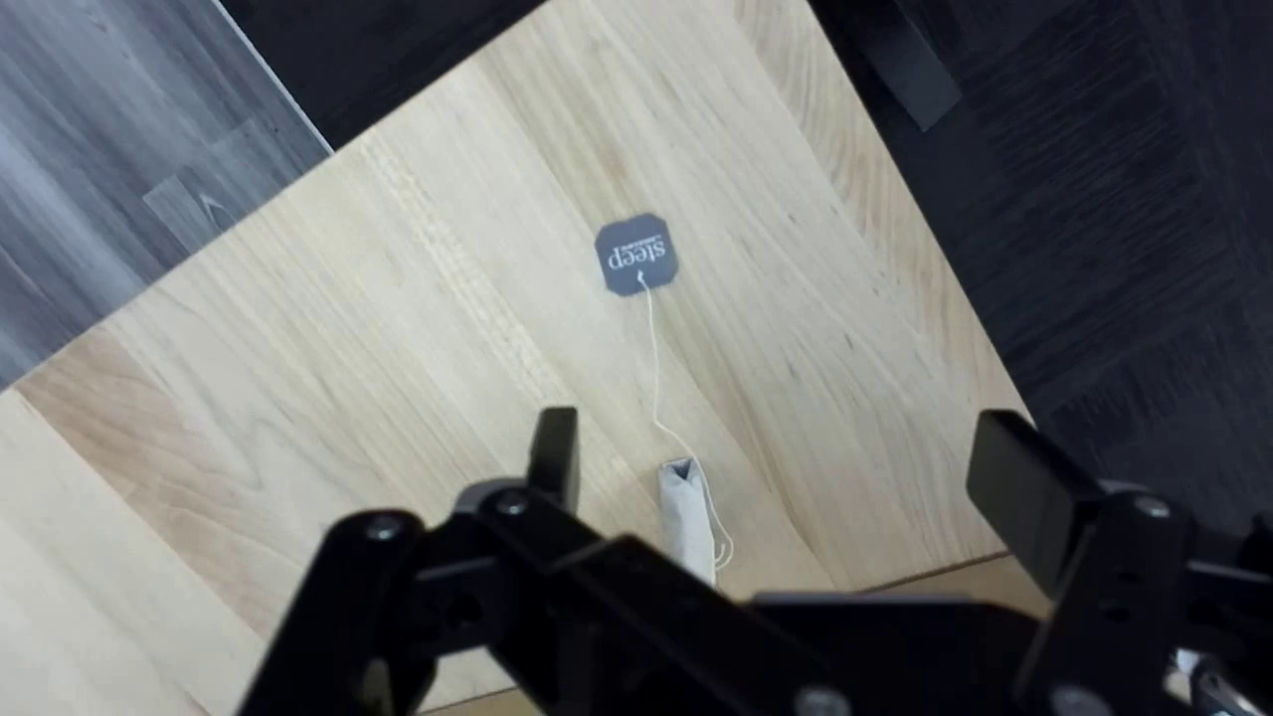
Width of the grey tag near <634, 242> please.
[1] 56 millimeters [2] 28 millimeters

2

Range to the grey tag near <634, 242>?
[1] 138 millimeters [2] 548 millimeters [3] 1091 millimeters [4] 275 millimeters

4

